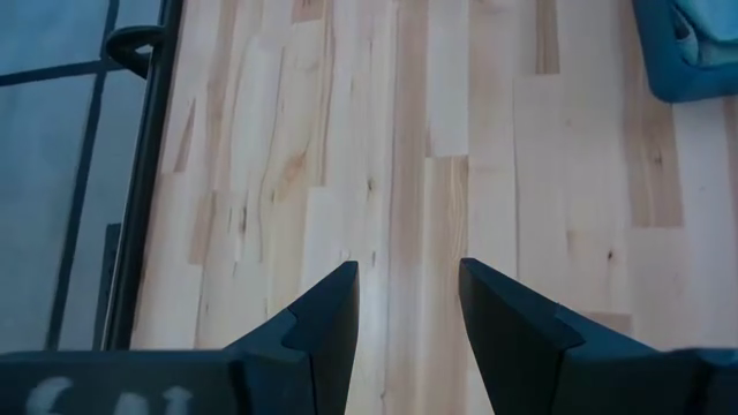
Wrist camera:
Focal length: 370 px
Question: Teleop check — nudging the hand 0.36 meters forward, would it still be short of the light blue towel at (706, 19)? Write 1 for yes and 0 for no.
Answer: 0

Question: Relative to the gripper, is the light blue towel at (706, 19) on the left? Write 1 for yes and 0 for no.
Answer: 0

